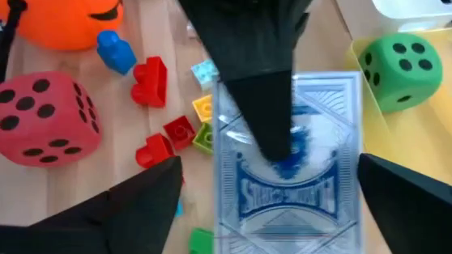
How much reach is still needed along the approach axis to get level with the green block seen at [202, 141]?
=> 20.1 cm.
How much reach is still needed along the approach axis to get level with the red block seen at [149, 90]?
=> 23.2 cm.
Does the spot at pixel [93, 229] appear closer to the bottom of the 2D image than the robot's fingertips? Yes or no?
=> Yes.
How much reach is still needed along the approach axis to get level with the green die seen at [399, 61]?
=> 22.8 cm.
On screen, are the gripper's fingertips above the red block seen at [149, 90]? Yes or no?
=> No.
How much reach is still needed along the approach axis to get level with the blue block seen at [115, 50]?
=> 25.5 cm.
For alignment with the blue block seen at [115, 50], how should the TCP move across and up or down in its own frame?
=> Left: 18.6 cm / up: 2.6 cm.
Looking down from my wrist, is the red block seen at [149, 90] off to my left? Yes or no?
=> Yes.
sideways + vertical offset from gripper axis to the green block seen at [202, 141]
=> Left: 7.0 cm / down: 7.7 cm.
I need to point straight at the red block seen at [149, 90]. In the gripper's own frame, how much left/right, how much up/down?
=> Left: 13.9 cm / down: 2.1 cm.
